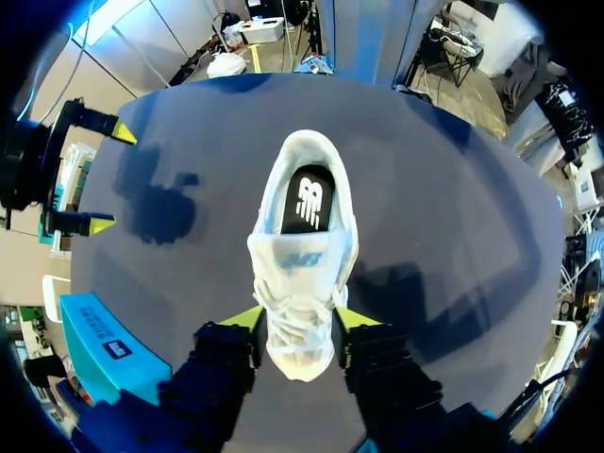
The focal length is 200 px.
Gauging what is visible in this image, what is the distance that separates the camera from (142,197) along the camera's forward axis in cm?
32.4

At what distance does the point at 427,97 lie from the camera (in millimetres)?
689

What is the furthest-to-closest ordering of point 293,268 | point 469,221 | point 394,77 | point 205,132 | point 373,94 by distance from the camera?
1. point 394,77
2. point 205,132
3. point 373,94
4. point 469,221
5. point 293,268

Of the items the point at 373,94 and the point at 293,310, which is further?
the point at 373,94

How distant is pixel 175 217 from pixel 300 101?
0.307m

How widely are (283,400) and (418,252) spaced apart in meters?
0.315

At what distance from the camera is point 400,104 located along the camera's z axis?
0.287 metres

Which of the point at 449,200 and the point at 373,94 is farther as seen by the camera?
the point at 373,94

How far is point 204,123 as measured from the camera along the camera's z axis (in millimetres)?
329

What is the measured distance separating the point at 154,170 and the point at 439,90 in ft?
6.643

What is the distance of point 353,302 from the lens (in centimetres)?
25.2

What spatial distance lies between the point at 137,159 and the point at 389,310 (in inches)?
24.14

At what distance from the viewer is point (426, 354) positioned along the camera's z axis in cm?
22.3

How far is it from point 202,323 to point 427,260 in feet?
1.187

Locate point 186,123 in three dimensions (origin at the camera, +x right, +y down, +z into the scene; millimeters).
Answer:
(-250, -236, 337)

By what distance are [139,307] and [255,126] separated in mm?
426

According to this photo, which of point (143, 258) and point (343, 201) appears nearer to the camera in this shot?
point (343, 201)

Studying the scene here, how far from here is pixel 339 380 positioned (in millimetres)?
235

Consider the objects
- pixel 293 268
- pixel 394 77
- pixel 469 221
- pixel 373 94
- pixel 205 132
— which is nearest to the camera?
pixel 293 268

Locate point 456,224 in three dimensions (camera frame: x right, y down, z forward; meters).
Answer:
(0.248, -0.011, 0.247)

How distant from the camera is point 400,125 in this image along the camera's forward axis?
28.1 cm

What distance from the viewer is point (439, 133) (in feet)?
0.886

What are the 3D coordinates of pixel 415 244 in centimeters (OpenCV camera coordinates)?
(16.5, 2.0, 25.2)
